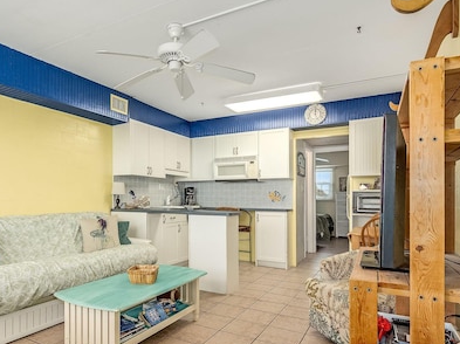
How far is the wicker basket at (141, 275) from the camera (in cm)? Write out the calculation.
Edge pixels: (127, 273), (158, 273)
True size ~ 25.0 cm
Size in pixels = 158 - 127 = 31 px
Focal length ~ 320 px
Depth = focal length * true size / size in pixels = 320 * 25.0 / 31 = 258.1 cm
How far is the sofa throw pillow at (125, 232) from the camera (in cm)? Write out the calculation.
Edge pixels: (123, 220), (125, 244)
True size ~ 31.9 cm
Size in pixels = sqrt((125 - 123)**2 + (244 - 220)**2) = 24 px
Depth = focal length * true size / size in pixels = 320 * 31.9 / 24 = 425.3 cm
